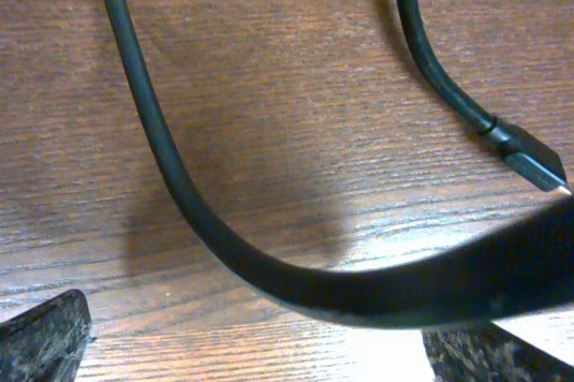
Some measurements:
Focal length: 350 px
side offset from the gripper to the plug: right 3.5 inches
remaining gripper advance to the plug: 1.5 inches
